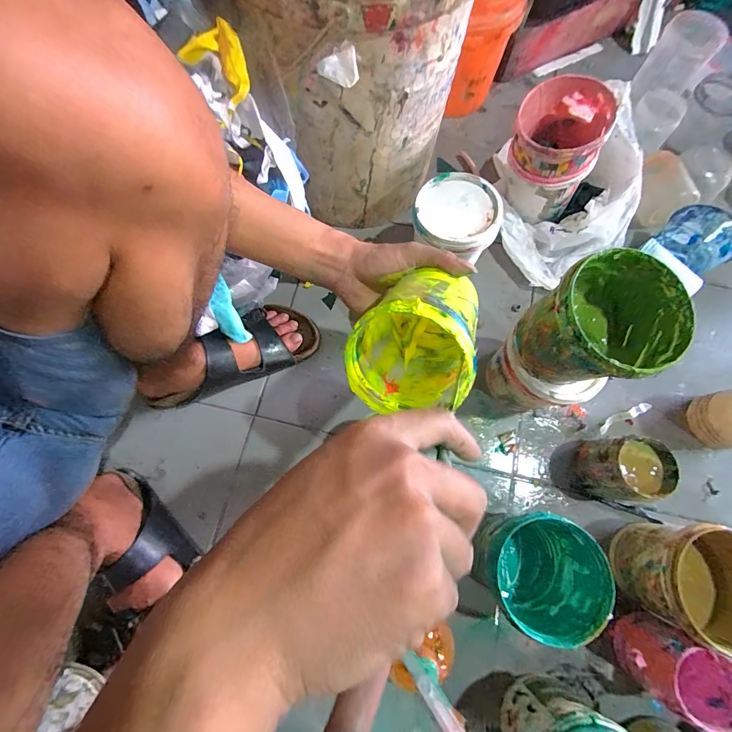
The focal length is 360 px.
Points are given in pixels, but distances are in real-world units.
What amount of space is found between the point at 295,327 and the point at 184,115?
41.0 centimetres

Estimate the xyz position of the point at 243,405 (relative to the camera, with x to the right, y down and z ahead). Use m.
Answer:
(-0.192, 0.062, 0.563)

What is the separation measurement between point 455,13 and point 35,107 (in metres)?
0.434

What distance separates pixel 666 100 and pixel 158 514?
1113 millimetres

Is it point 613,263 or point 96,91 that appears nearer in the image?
point 96,91

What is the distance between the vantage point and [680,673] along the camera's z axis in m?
0.392

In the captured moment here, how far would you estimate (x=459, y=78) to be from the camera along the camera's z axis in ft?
2.233

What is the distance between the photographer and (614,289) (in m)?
0.394

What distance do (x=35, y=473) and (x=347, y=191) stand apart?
20.01 inches

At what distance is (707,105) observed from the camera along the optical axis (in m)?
0.662

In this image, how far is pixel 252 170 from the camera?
1.345 feet

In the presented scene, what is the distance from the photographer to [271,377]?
577mm

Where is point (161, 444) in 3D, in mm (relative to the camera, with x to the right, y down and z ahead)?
(-309, 118, 544)

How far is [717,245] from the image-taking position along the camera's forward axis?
0.551m

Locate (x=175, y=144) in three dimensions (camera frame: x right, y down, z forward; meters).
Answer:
(-0.087, -0.101, 0.164)

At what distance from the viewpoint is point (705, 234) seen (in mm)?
552

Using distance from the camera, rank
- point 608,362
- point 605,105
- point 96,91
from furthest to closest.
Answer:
point 605,105 > point 608,362 > point 96,91

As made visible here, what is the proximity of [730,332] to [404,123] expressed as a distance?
0.635m

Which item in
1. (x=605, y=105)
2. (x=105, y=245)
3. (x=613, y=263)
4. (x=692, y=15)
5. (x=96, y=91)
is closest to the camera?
(x=96, y=91)

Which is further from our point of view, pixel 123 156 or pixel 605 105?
pixel 605 105

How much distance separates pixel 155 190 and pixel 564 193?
2.019 ft

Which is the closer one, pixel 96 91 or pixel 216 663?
pixel 216 663

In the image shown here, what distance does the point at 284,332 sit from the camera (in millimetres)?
554
